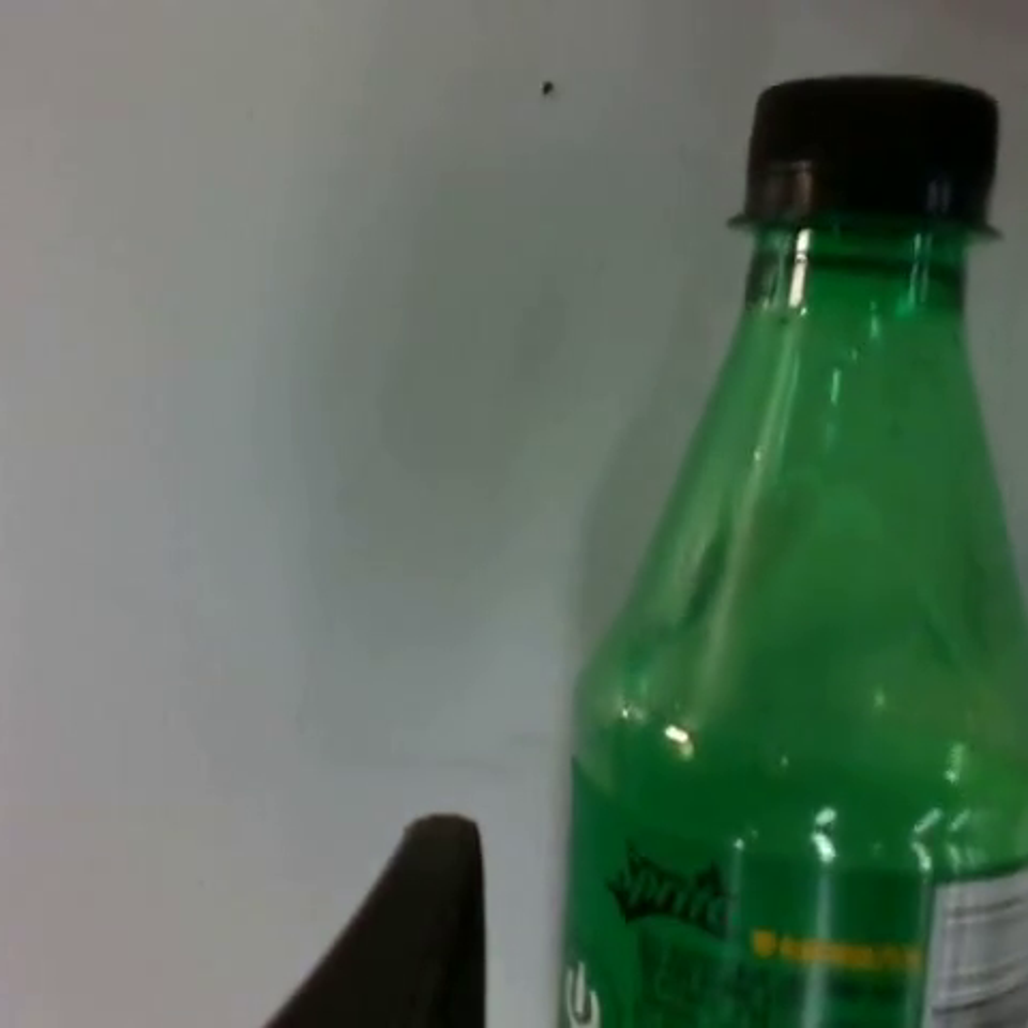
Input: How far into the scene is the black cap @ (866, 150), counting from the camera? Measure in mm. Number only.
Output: 155
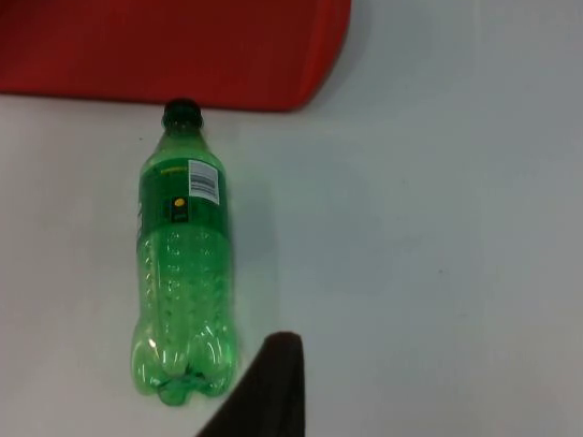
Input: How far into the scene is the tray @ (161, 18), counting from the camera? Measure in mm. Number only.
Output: 662
